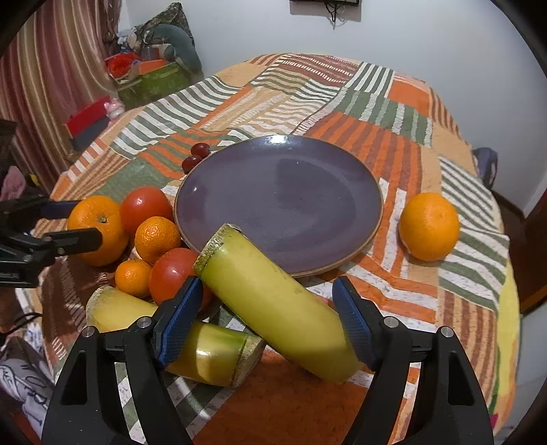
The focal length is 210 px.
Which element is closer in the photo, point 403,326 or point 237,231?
point 403,326

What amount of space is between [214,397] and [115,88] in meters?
1.880

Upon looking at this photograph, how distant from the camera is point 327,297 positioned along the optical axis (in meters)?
0.135

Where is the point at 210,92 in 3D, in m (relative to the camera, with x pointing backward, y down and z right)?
(-0.389, -0.298, -0.125)

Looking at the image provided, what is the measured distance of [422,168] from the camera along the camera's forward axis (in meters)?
0.220

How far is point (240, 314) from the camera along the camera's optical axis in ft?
0.332

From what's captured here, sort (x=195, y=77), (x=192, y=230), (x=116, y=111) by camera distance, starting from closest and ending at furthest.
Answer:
(x=192, y=230) < (x=116, y=111) < (x=195, y=77)

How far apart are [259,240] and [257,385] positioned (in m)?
0.108

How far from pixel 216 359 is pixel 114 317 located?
0.066m

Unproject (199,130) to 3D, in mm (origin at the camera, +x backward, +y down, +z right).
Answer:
(-317, -163, -113)

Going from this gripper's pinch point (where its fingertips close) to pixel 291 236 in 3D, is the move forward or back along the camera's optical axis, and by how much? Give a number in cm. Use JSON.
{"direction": "forward", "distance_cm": 3.9}

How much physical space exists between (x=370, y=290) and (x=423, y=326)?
56 millimetres

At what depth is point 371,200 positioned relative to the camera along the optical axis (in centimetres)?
17.3

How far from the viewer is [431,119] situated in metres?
0.316

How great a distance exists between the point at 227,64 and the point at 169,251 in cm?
158.2

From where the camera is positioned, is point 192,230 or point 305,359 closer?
point 305,359

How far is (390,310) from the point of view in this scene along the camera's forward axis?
0.127 meters

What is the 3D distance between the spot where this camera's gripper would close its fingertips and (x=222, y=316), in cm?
3.9

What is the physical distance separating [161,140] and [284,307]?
1.085 ft

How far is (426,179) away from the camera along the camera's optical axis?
20.8 cm

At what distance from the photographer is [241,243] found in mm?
106

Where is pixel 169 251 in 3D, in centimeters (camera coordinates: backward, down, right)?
(-13.0, 1.6, -6.5)

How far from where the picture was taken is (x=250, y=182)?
215 mm

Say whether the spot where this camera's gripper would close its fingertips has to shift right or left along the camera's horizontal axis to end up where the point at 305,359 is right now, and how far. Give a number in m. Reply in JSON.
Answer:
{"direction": "right", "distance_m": 0.018}

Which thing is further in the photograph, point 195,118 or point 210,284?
point 195,118

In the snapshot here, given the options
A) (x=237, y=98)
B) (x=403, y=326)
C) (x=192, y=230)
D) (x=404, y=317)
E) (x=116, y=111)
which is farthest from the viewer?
(x=116, y=111)

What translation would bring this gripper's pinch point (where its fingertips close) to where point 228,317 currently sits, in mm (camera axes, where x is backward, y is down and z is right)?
(-1, 24, -27)
